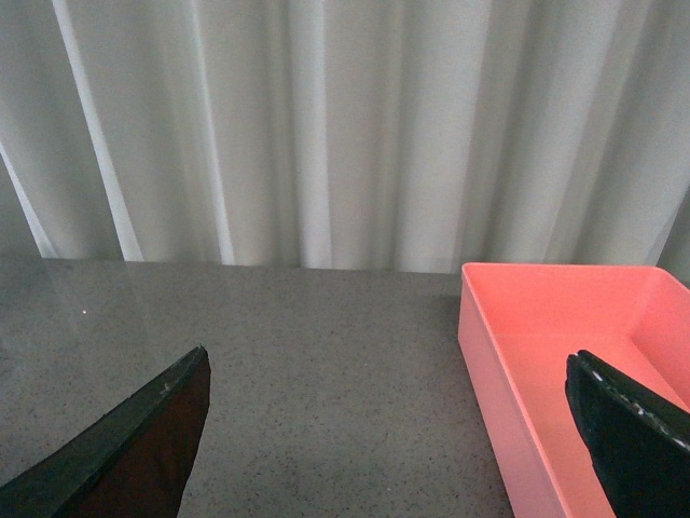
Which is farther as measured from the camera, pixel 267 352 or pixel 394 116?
pixel 394 116

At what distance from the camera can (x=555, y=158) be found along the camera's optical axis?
23.04 inches

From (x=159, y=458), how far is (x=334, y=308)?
527 millimetres

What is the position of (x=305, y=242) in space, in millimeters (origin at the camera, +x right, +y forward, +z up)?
(-63, 691, 36)

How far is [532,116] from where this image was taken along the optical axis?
23.11 inches

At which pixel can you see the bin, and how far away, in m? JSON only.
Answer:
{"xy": [541, 337], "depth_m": 0.553}

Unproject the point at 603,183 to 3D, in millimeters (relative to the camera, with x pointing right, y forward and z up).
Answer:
(386, 638, 121)

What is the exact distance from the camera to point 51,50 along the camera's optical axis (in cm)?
57.3

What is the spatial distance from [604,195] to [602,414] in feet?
2.195

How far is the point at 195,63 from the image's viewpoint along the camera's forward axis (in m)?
0.543

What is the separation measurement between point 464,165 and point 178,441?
577mm

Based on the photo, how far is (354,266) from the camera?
0.706m

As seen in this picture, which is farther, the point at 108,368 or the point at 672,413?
the point at 108,368

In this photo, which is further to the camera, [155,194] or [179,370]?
[155,194]

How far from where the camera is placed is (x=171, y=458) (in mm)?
83

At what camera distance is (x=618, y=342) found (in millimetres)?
544

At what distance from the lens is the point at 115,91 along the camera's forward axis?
56.9cm

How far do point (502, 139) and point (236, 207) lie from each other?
407 mm
